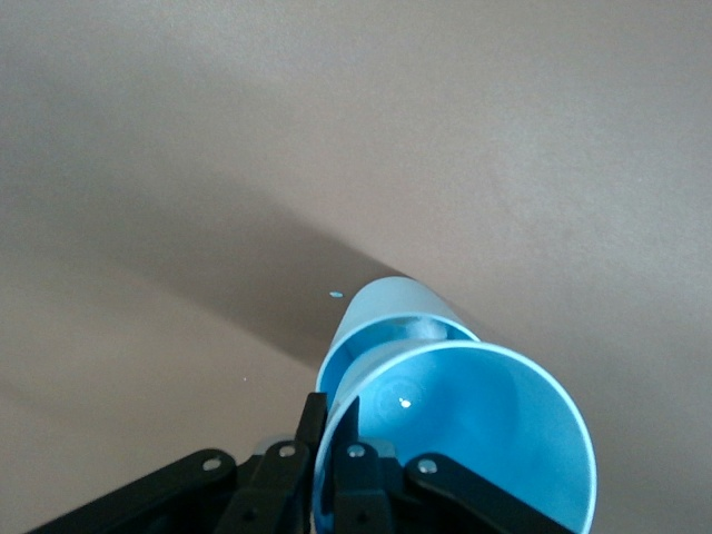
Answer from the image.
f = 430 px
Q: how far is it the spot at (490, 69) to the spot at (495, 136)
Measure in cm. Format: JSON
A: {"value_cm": 3.3}
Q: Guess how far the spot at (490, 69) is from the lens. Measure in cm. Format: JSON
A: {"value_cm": 21.6}
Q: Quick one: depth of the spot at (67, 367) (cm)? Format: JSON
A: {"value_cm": 26.7}
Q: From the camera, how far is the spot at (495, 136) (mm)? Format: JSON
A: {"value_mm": 224}
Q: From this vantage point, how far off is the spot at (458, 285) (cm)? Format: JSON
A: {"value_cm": 24.8}
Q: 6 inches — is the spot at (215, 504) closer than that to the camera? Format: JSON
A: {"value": true}
